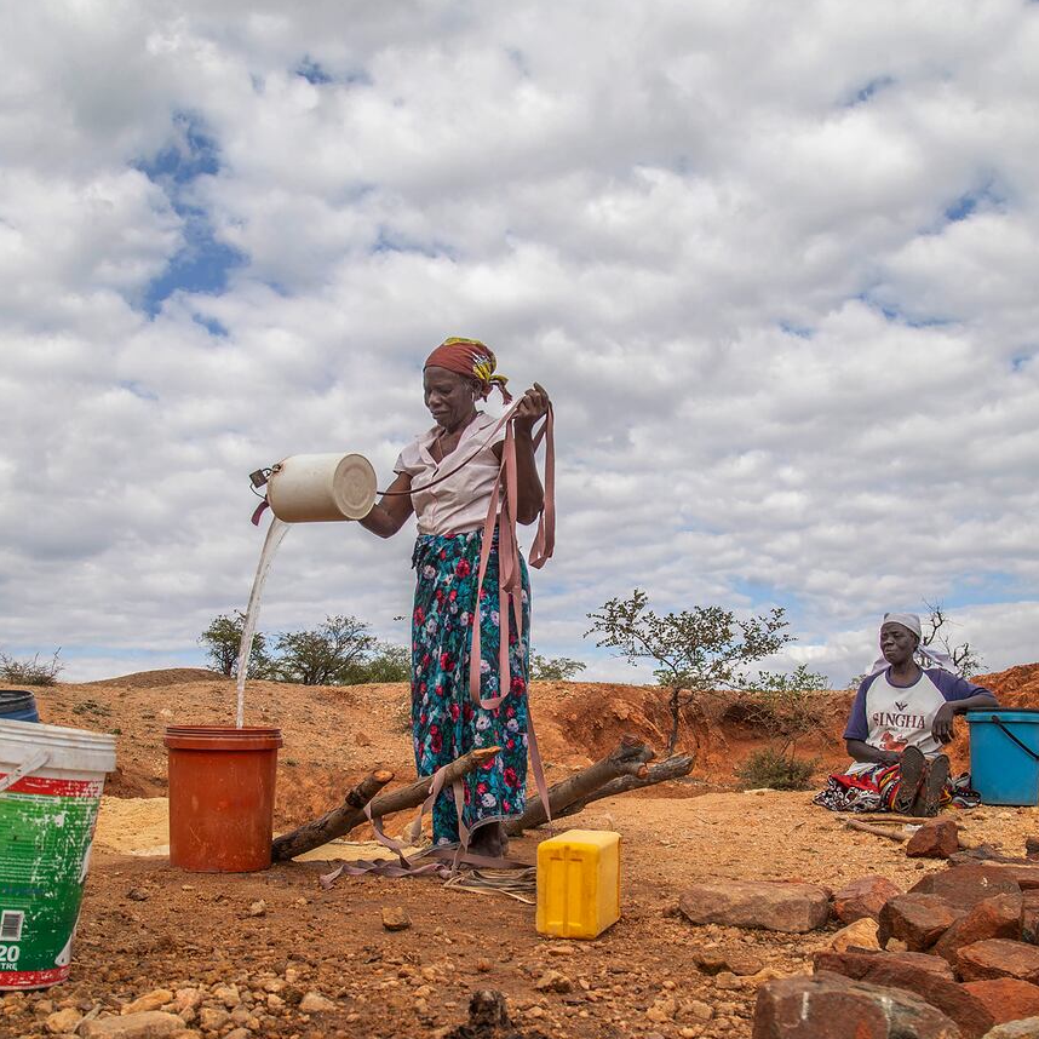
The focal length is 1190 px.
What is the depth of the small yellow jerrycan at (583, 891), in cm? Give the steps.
Edges: (576, 829), (576, 938)
Real size ≈ 35.1 cm
Apparent size = 938 − 829 = 109 px
Depth = focal length × real size ÷ apparent size = 1190 × 35.1 ÷ 109 = 383.2 cm
